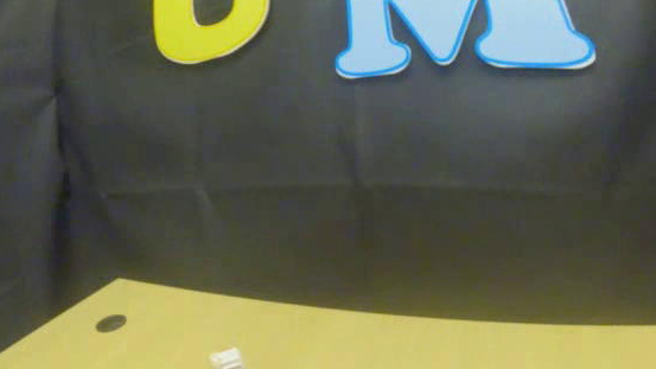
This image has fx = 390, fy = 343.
Next: depth of the spot at pixel (230, 255) minus depth of the spot at pixel (452, 43). Give it in inches. Just the number.
Answer: 8.9
Find the distance between the spot at pixel (510, 102) and the camera. Give it in inches. Just the number.
Answer: 17.7
Measure the spot at pixel (510, 102) to the spot at pixel (572, 246), straight line. Give it in inches. Just the number.
Answer: 9.2
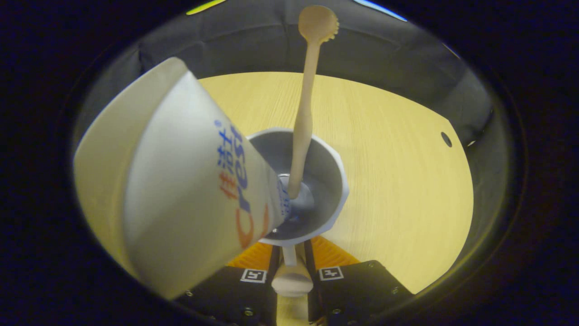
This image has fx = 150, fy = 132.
Find the distance between the spot at pixel (331, 107) and the camera. Give it in inches. Just the number.
Answer: 9.7
Measure the spot at pixel (380, 156) to the spot at pixel (344, 127), straight line. Give it in inches. Just the number.
Answer: 3.2
